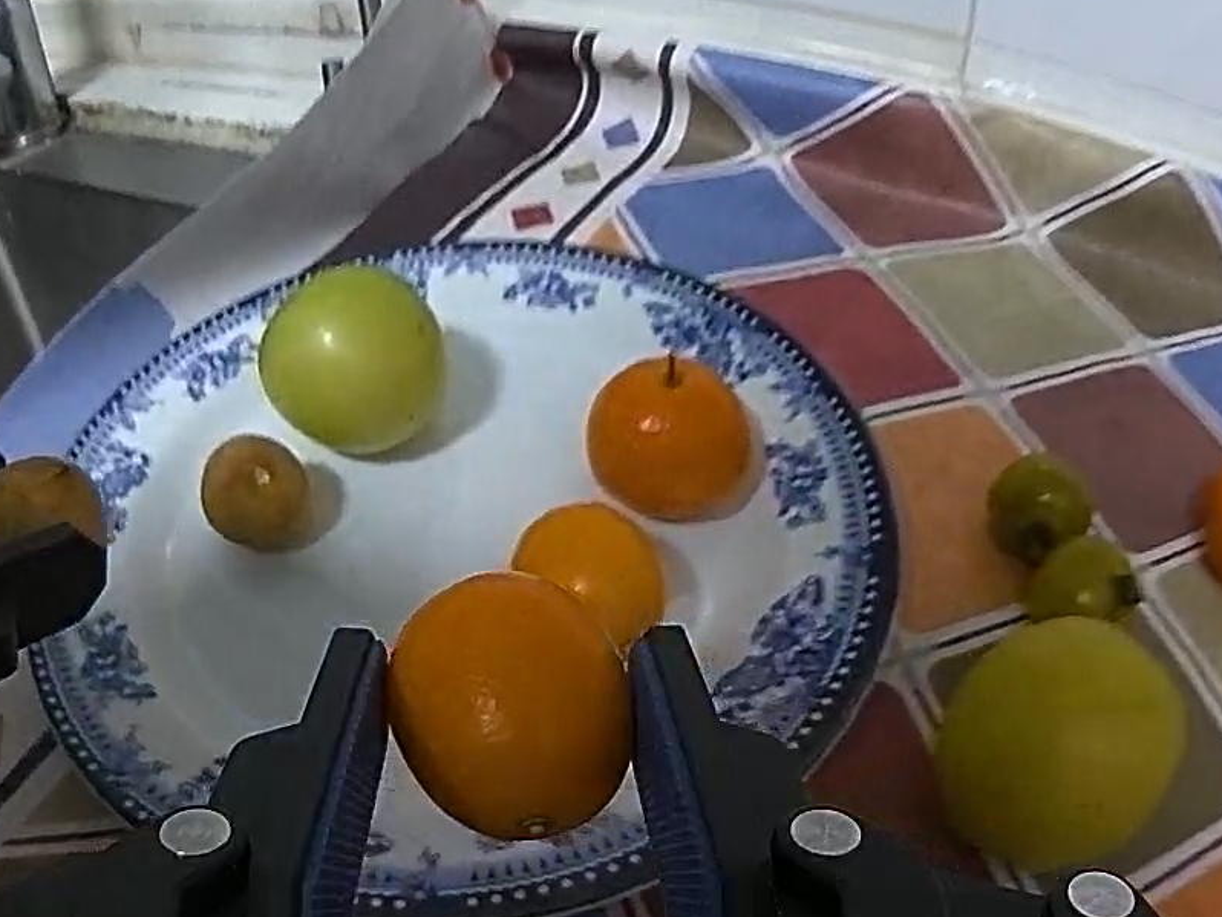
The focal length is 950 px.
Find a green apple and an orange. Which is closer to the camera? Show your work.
Green apple: at (352, 345), depth: about 23.4 cm
Orange: at (506, 689), depth: about 10.5 cm
Compare the depths: 10.5 < 23.4
Closer: orange
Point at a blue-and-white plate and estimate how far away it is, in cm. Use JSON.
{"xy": [199, 648], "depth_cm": 21.1}
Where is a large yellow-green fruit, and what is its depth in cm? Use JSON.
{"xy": [1058, 746], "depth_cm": 13.9}
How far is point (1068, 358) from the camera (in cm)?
27.5
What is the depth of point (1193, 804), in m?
0.159
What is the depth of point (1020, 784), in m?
0.142
